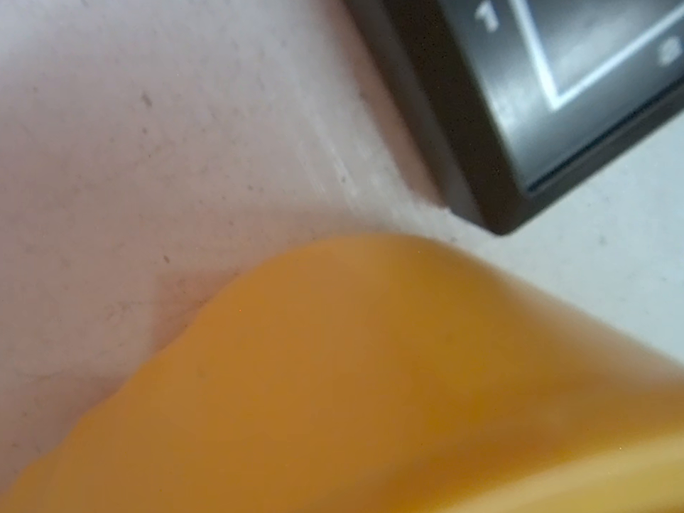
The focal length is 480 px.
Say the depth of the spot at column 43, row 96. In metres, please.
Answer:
approx. 0.067 metres
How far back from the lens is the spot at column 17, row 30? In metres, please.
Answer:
approx. 0.063 metres
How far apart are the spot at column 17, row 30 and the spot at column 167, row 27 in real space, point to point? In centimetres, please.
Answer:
approx. 2.2 centimetres
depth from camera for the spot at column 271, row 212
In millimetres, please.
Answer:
approx. 86 millimetres
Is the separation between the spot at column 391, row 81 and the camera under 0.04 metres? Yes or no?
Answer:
no
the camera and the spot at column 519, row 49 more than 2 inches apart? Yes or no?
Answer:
yes
